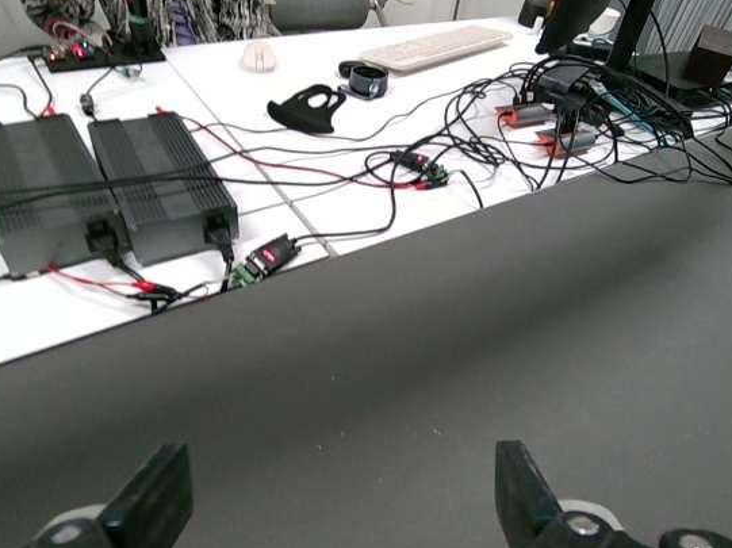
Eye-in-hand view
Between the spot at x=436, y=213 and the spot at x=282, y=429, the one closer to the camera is the spot at x=282, y=429.
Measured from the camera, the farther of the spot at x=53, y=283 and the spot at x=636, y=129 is the spot at x=636, y=129.
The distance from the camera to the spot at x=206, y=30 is 1388 millimeters.
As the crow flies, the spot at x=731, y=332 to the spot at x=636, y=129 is 524 millimeters.
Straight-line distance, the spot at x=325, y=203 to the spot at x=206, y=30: 934 millimeters.
